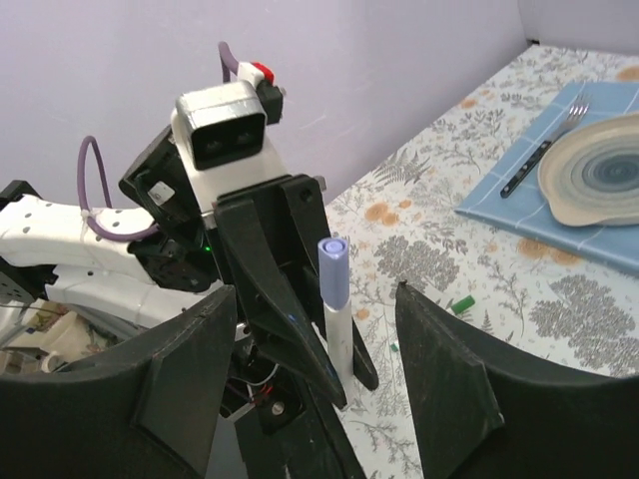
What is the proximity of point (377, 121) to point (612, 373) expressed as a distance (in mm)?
588

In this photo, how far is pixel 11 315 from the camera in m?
1.074

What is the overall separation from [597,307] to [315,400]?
0.357m

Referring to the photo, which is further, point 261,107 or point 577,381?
point 261,107

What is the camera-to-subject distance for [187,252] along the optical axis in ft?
1.084

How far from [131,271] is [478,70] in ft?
2.580

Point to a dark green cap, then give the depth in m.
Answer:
[461, 303], 0.499 m

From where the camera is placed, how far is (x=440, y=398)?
0.093 meters

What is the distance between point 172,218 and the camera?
0.972ft

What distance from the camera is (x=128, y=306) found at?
479mm

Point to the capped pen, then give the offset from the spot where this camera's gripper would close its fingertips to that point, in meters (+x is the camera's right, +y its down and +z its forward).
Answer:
(335, 299), offset (0.008, 0.004, 0.016)

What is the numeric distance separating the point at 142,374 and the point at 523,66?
35.32 inches

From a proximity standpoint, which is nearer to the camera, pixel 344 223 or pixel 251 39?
pixel 251 39

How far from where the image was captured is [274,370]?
22.71 inches

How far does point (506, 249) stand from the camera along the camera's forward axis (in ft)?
1.717

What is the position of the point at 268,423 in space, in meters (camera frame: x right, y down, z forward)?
(-0.072, 0.251, 0.545)

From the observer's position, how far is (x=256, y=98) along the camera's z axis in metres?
0.205

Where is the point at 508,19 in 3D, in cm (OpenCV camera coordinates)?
(38.3, -45.6, 78.8)

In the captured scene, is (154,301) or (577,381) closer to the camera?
(577,381)
